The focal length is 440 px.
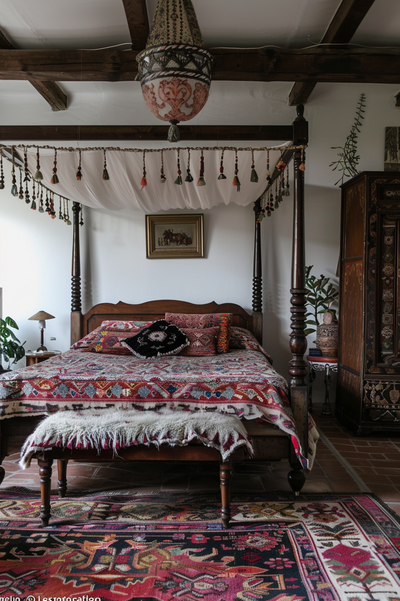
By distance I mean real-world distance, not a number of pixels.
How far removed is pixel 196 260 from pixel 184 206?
741mm

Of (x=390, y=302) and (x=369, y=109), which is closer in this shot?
(x=390, y=302)

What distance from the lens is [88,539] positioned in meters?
2.23

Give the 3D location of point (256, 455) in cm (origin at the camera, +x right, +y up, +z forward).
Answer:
(35, -95, 271)

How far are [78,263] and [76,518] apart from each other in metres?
3.04

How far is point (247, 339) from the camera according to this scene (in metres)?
4.46

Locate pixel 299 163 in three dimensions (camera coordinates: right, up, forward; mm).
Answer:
(691, 948, 3064)

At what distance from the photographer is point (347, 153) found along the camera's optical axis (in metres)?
4.95

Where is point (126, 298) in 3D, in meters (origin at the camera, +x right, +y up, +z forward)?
(-0.85, 0.03, 5.11)

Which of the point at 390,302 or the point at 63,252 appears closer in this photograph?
the point at 390,302

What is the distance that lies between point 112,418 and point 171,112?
5.42 feet

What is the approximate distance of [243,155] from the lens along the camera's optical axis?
3508 mm

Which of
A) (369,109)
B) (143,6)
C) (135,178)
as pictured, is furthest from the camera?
(369,109)

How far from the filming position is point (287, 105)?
4965 millimetres

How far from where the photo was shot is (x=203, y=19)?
11.9 ft

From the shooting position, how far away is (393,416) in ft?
13.2

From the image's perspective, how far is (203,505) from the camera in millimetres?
2650

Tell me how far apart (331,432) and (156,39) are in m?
3.53

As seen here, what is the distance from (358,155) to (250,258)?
165cm

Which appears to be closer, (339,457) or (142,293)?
(339,457)

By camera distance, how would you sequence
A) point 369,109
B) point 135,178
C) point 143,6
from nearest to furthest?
point 143,6 → point 135,178 → point 369,109

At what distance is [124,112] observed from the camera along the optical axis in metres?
4.98

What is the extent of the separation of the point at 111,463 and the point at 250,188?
2621 millimetres
